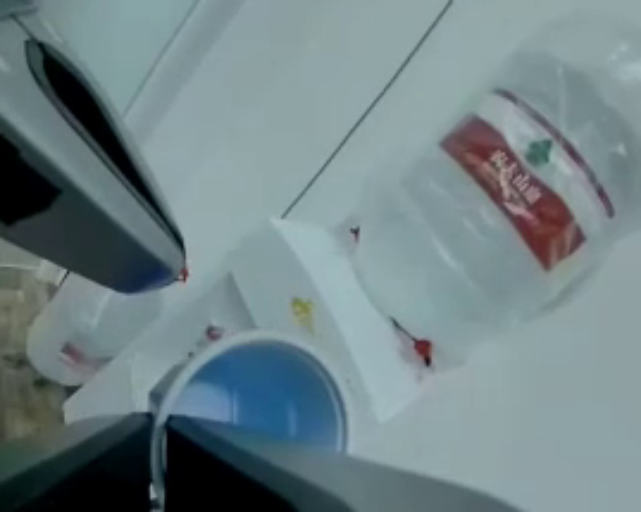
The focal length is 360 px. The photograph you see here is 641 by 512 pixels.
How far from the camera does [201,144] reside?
0.86 meters

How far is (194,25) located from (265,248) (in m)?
0.51

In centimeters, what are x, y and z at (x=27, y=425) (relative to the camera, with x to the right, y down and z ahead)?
(-70.1, 46.7, 65.8)

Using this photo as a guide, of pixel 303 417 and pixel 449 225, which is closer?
pixel 303 417

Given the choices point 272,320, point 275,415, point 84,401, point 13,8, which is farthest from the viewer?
point 84,401

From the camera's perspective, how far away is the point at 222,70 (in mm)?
743

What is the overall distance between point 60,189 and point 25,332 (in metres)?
1.07

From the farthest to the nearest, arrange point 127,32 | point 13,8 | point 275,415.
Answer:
point 127,32, point 275,415, point 13,8

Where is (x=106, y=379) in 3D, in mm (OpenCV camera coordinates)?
(-441, 283, 658)

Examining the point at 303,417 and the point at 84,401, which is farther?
the point at 84,401

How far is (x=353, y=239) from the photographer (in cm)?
57.8

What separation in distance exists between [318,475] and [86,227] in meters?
0.09

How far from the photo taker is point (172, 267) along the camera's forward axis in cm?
10.9

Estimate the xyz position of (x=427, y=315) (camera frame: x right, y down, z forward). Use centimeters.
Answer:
(13.1, 7.0, 46.3)

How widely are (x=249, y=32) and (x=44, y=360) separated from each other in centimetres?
97.3

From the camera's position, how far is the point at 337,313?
44.4 cm

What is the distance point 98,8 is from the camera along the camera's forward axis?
51.9 cm

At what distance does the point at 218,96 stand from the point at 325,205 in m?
0.36

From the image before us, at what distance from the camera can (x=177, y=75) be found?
689mm

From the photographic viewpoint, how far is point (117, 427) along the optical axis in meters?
0.08

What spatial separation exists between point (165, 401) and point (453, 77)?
0.73m

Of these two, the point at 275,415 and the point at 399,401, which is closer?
the point at 275,415

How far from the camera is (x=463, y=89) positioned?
64.9cm
